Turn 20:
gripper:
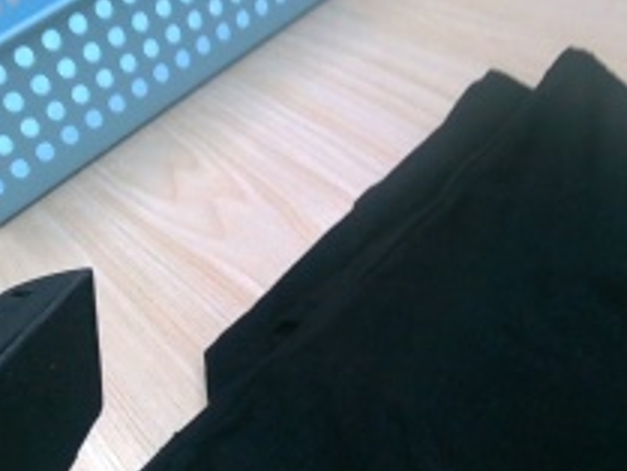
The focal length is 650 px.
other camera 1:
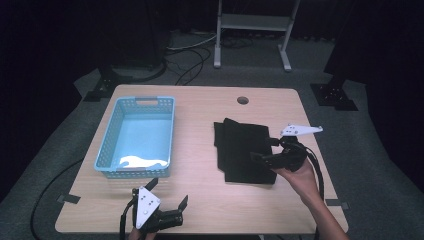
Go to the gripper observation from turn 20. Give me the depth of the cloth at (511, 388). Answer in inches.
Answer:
7.7
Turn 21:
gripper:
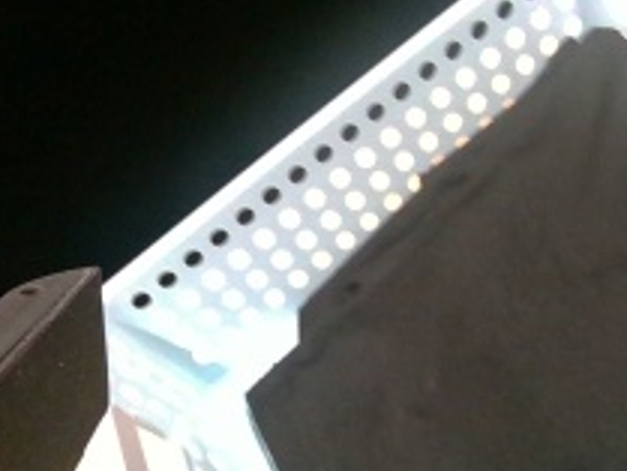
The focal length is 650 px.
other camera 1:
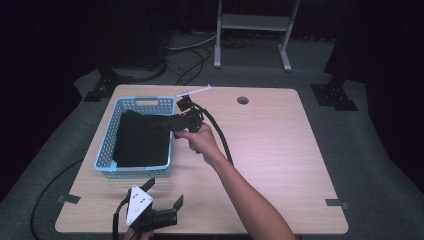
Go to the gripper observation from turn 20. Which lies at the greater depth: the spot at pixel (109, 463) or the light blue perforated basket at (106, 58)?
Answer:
light blue perforated basket at (106, 58)
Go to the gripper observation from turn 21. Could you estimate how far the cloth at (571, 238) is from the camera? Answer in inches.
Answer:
10.0
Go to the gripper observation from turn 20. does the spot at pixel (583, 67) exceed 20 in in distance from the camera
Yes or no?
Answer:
no
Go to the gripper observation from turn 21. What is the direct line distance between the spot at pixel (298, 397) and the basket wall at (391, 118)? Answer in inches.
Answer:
5.3
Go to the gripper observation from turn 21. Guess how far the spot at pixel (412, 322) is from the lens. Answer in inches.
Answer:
10.9
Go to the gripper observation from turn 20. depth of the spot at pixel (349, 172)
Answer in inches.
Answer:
12.1
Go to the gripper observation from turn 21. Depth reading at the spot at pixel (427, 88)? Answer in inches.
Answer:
12.0
